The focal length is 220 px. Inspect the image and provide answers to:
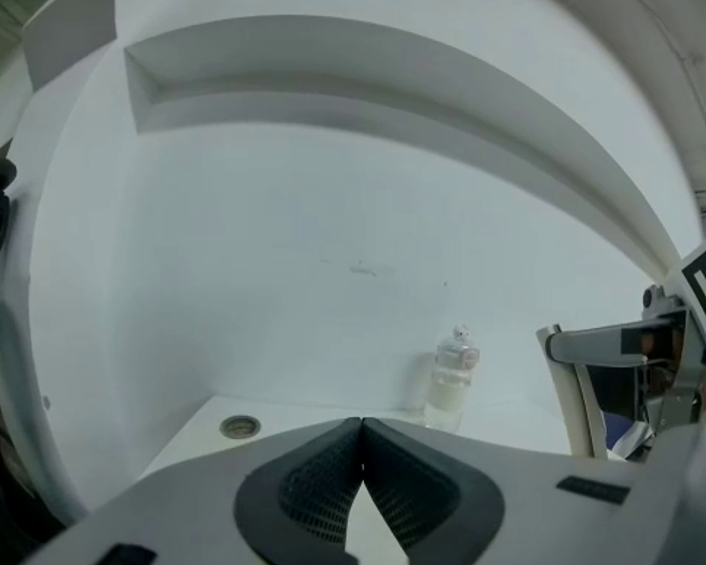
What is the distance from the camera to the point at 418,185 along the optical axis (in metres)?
0.397

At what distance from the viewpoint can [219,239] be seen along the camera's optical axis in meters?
0.360

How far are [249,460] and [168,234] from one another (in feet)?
1.473

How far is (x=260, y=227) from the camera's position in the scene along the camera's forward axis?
14.50 inches

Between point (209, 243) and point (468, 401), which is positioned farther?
point (468, 401)

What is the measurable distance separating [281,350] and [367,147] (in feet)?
1.329

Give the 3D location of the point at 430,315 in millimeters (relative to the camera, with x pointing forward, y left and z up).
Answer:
(404, -149, -62)

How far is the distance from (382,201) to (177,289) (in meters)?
0.407

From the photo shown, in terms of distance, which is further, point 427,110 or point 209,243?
point 427,110

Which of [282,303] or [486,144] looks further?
[486,144]

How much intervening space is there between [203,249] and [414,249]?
1.246 ft

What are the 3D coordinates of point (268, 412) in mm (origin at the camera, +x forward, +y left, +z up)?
(339, 154, -227)

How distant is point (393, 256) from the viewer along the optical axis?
1.293ft

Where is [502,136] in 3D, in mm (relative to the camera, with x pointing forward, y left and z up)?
(420, -344, 356)

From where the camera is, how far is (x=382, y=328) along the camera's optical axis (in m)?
0.394

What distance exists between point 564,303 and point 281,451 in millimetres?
711

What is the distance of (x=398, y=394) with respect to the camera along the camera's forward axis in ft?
1.311

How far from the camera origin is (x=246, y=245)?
1.201 feet

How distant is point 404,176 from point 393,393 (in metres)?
0.420

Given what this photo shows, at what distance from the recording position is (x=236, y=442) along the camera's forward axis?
24.5cm

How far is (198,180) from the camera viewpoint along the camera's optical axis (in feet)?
1.157
